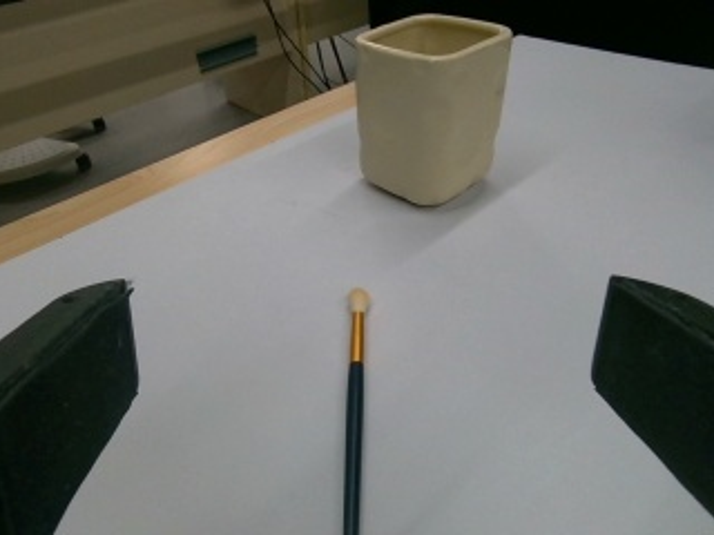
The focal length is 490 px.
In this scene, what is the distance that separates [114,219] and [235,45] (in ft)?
4.22

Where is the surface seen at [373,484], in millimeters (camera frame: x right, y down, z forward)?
(7, 91, 204)

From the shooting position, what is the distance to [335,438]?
0.22 metres

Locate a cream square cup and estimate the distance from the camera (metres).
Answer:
[433,103], 0.300 metres

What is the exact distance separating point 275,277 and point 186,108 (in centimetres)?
208.2

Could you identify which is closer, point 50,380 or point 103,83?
point 50,380

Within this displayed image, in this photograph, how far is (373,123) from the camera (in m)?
0.34

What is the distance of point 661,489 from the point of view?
202 millimetres

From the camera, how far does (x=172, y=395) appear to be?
0.786ft

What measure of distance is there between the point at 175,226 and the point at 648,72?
50.4 cm

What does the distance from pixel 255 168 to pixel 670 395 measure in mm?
380

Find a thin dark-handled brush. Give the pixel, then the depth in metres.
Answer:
(353,406), 0.228 metres

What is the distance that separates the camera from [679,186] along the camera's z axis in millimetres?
366

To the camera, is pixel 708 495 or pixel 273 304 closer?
pixel 708 495

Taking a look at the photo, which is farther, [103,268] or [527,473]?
[103,268]

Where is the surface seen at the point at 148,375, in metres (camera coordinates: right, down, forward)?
(-0.112, 0.058, 0.250)

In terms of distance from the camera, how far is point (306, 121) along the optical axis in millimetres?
530

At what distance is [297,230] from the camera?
344 millimetres

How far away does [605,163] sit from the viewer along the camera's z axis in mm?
394
